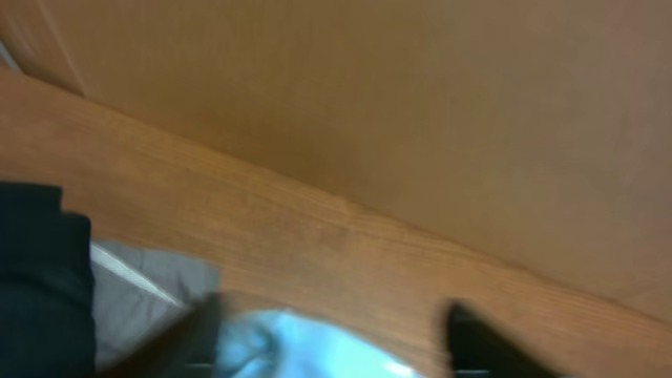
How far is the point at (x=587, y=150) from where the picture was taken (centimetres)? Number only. 32.8
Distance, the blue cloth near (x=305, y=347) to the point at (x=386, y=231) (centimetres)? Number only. 19.0
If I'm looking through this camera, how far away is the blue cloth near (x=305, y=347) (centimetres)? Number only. 35.4
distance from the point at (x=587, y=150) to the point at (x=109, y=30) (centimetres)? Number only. 49.6
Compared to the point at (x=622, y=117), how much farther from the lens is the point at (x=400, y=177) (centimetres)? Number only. 12.0
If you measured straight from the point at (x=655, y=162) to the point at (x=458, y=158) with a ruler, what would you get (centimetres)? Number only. 17.9
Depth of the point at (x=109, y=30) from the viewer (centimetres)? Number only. 34.9
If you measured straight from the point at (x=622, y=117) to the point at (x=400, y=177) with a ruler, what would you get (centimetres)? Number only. 21.6
